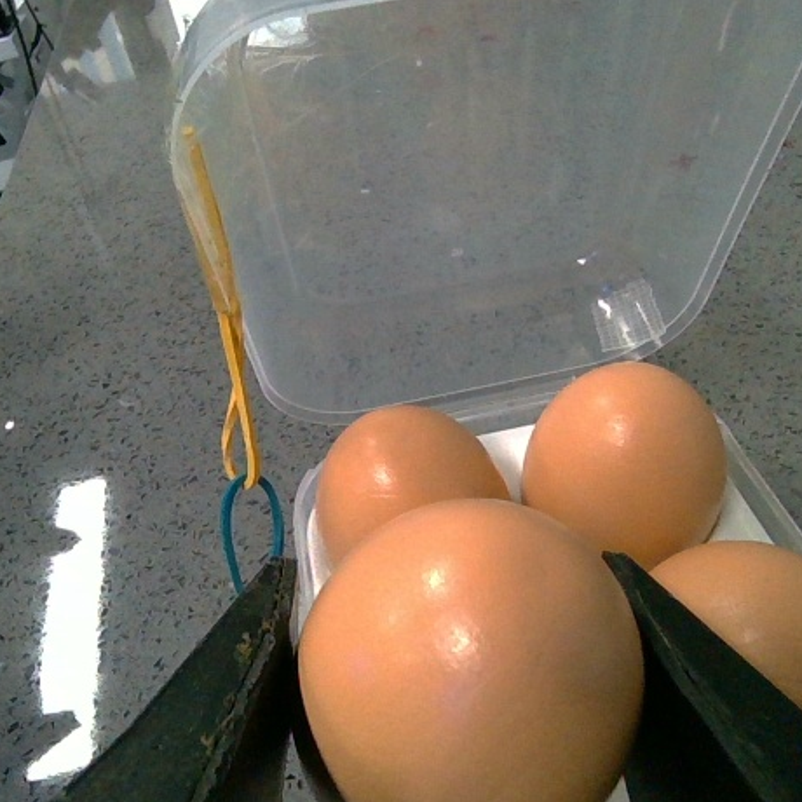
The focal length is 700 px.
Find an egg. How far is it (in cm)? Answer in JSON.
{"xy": [469, 651], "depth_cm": 7.0}
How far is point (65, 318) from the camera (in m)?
0.29
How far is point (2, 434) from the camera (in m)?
0.25
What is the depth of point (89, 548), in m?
0.21
